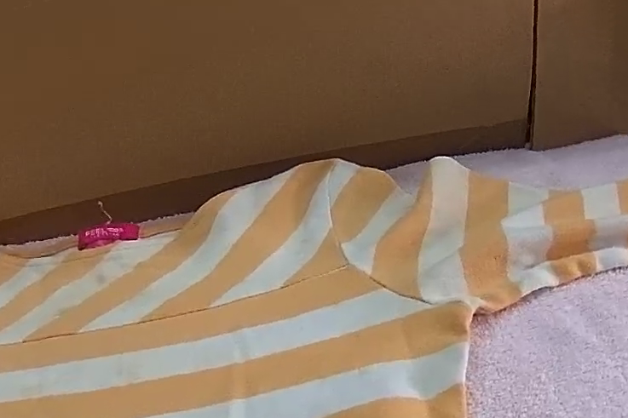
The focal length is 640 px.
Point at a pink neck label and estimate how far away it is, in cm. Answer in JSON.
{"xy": [118, 231], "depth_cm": 37.2}
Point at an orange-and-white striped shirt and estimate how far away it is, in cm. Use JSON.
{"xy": [261, 369], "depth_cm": 26.6}
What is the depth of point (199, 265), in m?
0.34
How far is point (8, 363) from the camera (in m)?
0.30
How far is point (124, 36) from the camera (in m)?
0.34
